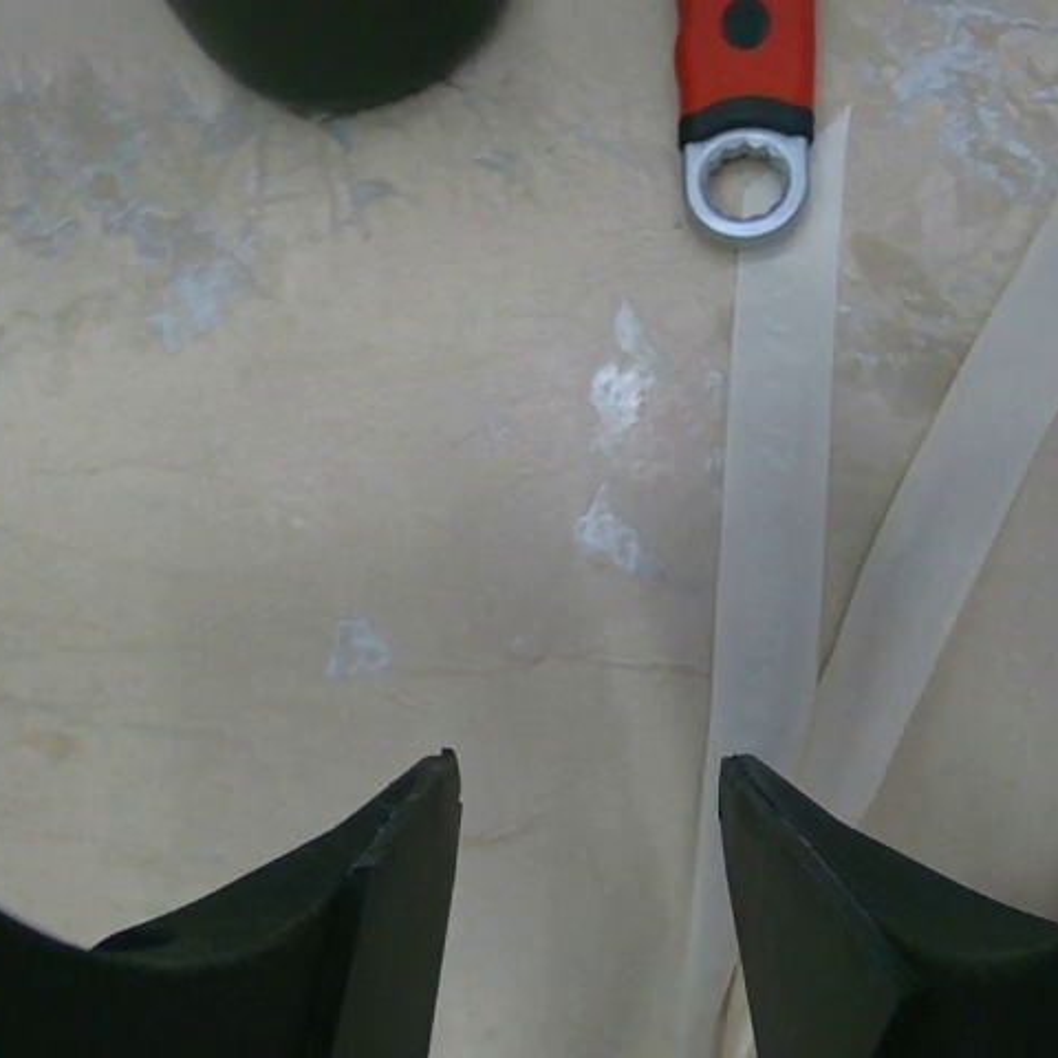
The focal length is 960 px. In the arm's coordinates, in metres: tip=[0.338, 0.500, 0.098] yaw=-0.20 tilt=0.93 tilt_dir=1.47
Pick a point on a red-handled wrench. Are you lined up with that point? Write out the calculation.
Red-handled wrench: pixel (746, 111)
Where the gripper would land if lowered vertically: (633, 759)
Gap right in the image: about 0.032 m
Gap up in the image: about 0.156 m
Image right, in the arm's axes = (cos(yaw), sin(yaw)) = (cos(-0.20), sin(-0.20)) = (0.980, -0.199)
Image up, in the arm's axes = (-sin(yaw), cos(yaw)) = (0.199, 0.980)
Move = gap right * image right + gap up * image up = 0.032 * (0.980, -0.199) + 0.156 * (0.199, 0.980) = (0.062, 0.147) m
Target = tip + move = (0.338, 0.500) + (0.062, 0.147) = (0.400, 0.647) m
Distance to move = sqrt(0.062^2 + 0.147^2) = 0.160 m
Lined up (within 0.02 m)? 0.160 >= 0.02, so no
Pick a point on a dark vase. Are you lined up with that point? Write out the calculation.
Dark vase: pixel (336, 56)
Where the gripper would land if lowered vertically: (633, 759)
Gap right in the image: about -0.071 m
Gap up in the image: about 0.174 m
Image right, in the arm's axes = (cos(yaw), sin(yaw)) = (cos(-0.20), sin(-0.20)) = (0.980, -0.199)
Image up, in the arm's axes = (-sin(yaw), cos(yaw)) = (0.199, 0.980)
Move = gap right * image right + gap up * image up = -0.071 * (0.980, -0.199) + 0.174 * (0.199, 0.980) = (-0.035, 0.185) m
Target = tip + move = (0.338, 0.500) + (-0.035, 0.185) = (0.303, 0.685) m
Distance to move = sqrt((-0.035)^2 + 0.185^2) = 0.188 m
Lined up (within 0.02 m)? 0.188 >= 0.02, so no
